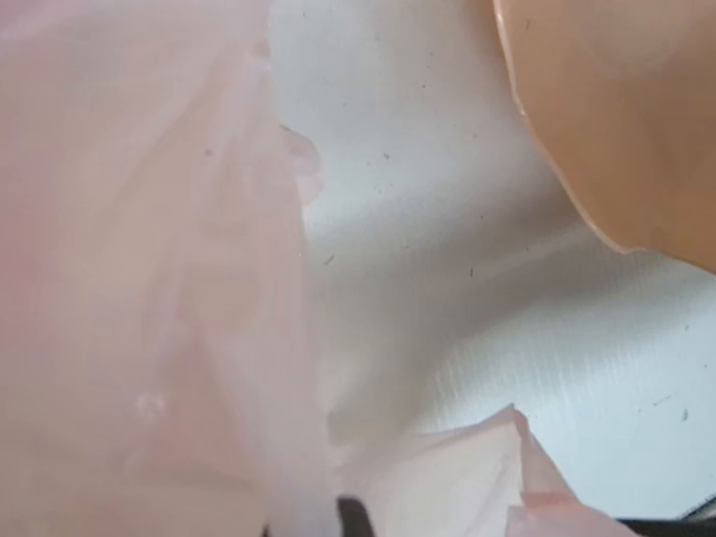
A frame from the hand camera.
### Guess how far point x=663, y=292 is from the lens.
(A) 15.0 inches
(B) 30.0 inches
(A)

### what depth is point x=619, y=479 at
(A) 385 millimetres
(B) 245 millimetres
(A)

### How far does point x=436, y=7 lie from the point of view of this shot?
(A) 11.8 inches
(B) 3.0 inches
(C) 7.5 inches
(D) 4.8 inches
(A)

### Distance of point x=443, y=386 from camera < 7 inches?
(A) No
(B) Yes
(A)

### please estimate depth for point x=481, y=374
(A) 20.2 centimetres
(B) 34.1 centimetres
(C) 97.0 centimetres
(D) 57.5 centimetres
(B)

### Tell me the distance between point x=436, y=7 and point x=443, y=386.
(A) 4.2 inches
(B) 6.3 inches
(B)

